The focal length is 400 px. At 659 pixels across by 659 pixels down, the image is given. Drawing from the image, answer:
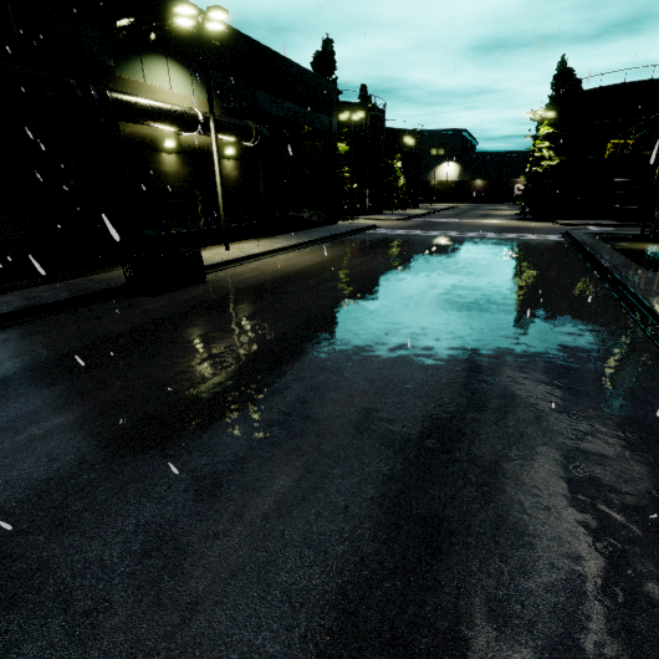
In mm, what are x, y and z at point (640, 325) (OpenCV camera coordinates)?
(7695, -103, 9443)

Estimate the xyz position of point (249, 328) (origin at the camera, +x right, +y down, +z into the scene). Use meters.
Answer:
(-1.95, 0.00, 9.92)

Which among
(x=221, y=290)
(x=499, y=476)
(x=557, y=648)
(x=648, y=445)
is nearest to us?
(x=557, y=648)

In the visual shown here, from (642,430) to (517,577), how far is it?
3.51 m

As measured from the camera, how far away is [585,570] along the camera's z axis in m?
3.34

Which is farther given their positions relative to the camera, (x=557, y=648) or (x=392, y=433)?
(x=392, y=433)

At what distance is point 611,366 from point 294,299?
8518mm

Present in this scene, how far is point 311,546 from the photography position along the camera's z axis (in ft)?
12.2

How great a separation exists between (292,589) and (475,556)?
169 cm

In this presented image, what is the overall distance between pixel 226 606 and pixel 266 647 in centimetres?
50

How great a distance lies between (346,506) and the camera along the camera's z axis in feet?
13.7

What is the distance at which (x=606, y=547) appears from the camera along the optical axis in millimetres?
3548

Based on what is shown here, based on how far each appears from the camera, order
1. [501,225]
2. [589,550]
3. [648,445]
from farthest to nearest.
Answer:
[501,225], [648,445], [589,550]

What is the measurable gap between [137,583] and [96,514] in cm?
115

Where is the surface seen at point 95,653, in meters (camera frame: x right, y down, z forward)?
(-1.72, 2.39, 2.90)

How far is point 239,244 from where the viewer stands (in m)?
23.6

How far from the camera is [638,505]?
13.2 ft

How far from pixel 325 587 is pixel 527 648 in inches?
63.4

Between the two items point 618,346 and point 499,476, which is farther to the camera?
point 618,346

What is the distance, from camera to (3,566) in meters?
3.66

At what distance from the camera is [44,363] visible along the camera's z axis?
812cm

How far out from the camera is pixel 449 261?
1882 centimetres

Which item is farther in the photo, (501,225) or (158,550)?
(501,225)
